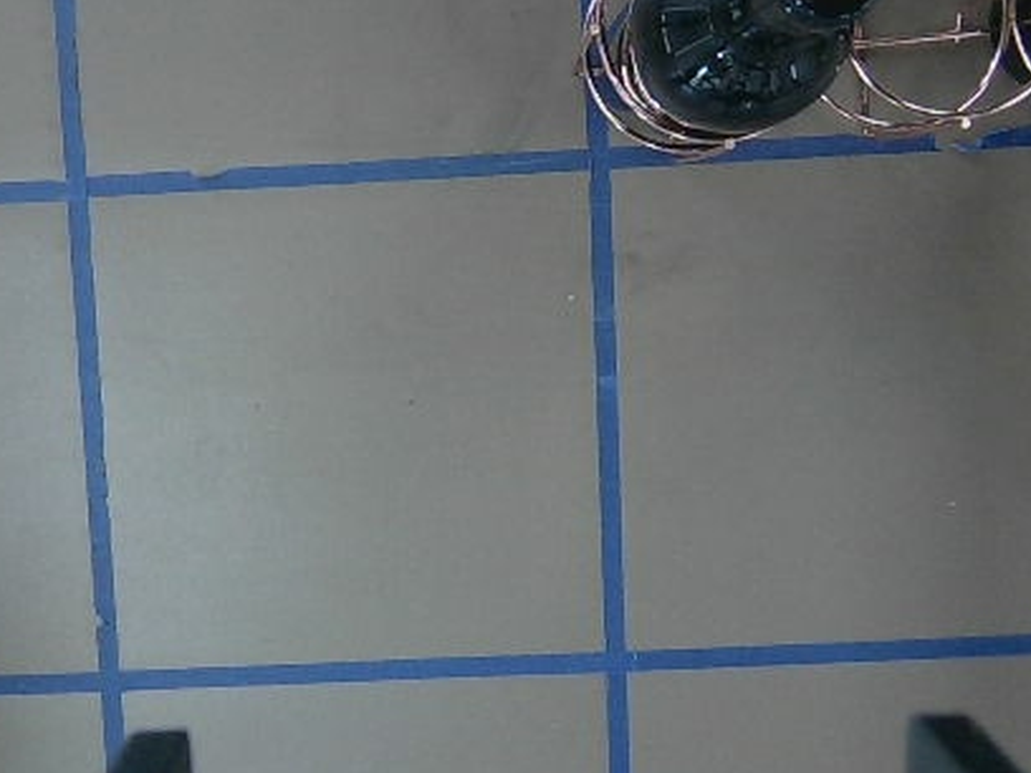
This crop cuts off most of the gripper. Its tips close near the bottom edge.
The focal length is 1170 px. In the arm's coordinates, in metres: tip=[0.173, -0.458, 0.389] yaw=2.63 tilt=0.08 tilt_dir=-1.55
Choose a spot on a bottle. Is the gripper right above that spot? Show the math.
Bottle: pixel (744, 6)
Spot straight below the gripper: (517, 416)
Gap right in the image ~ 0.065 m
Gap up in the image ~ 0.142 m
Image right, in the arm's axes = (cos(yaw), sin(yaw)) = (cos(2.63), sin(2.63)) = (-0.872, 0.490)
Image up, in the arm's axes = (-sin(yaw), cos(yaw)) = (-0.490, -0.872)
Move = gap right * image right + gap up * image up = 0.065 * (-0.872, 0.490) + 0.142 * (-0.490, -0.872) = (-0.126, -0.092) m
New position = tip + move = (0.173, -0.458) + (-0.126, -0.092) = (0.047, -0.550) m
Length of the move = sqrt((-0.126)**2 + (-0.092)**2) = 0.156 m
Lined up (within 0.02 m)? 0.156 >= 0.02, so no
